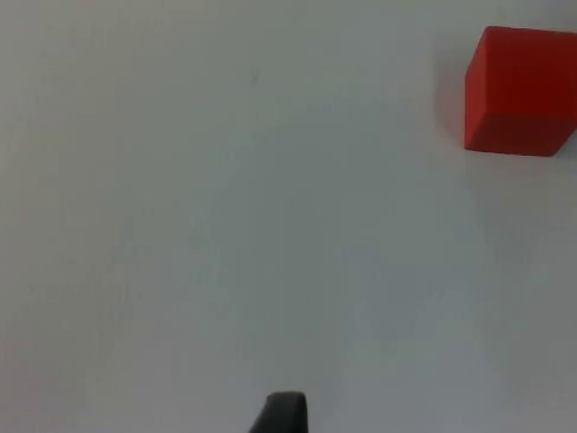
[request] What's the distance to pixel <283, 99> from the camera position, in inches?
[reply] It's about 15.8 inches away.
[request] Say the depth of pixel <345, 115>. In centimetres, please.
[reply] Somewhere near 39.8 centimetres.
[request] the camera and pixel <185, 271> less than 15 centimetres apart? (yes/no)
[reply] no
